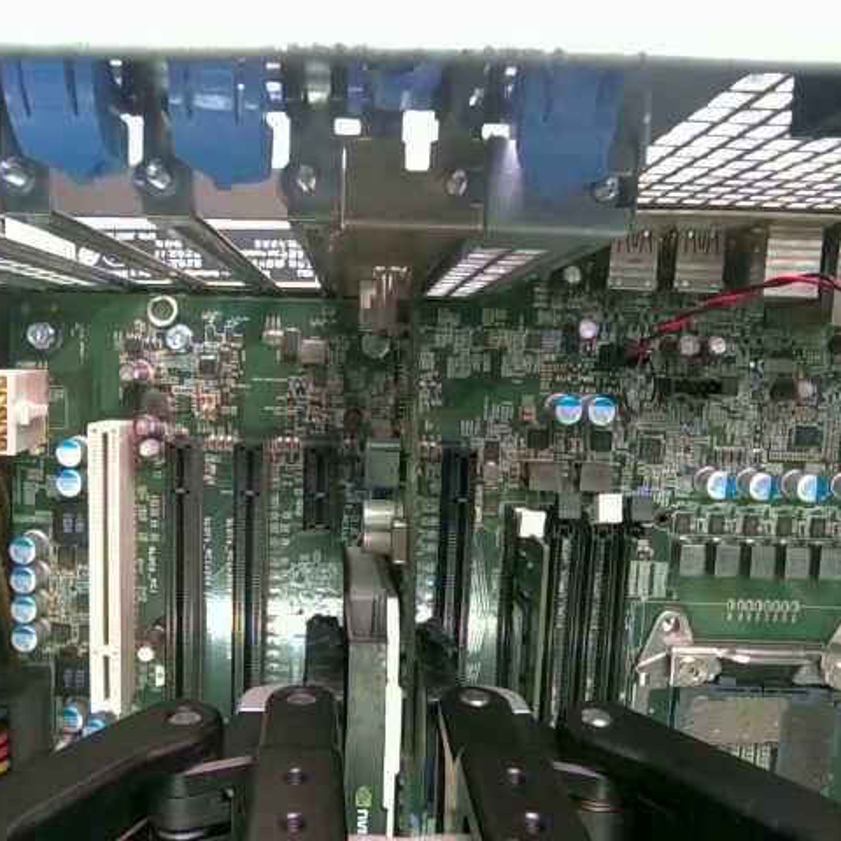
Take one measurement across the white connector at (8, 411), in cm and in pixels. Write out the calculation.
Physical span ≈ 2.3 cm
Opposite edges: (8, 370), (8, 454)
Apparent span = 454 - 370 = 84 px
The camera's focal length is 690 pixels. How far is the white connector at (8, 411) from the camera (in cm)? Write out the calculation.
Depth = focal length · physical span / apparent span = 690 · 2.3 / 84 = 18.9 cm
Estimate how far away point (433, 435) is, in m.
0.206
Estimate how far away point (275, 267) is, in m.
0.156
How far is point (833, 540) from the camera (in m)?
0.206
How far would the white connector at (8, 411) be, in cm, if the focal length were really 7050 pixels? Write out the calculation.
Depth = focal length · physical span / apparent span = 7050 · 2.3 / 84 = 193.0 cm
